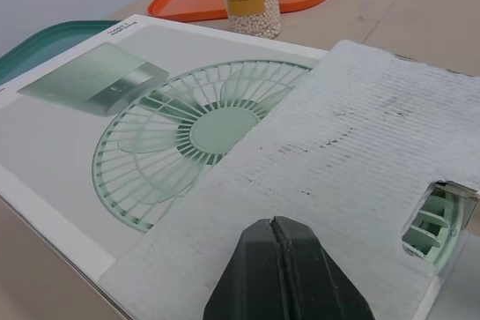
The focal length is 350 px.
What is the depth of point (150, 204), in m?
0.12
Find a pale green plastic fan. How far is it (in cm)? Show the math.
Position in the image: (430, 239)
Edge pixels: (418, 214), (456, 238)
Size in the image = √((456 − 418)² + (238 − 214)²) = 45 px
True size ≈ 1.3 cm
Distance from the camera = focal length × true size / size in the image = 350 × 1.3 / 45 = 10.1 cm
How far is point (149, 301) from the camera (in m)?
0.10
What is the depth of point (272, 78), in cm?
15.6
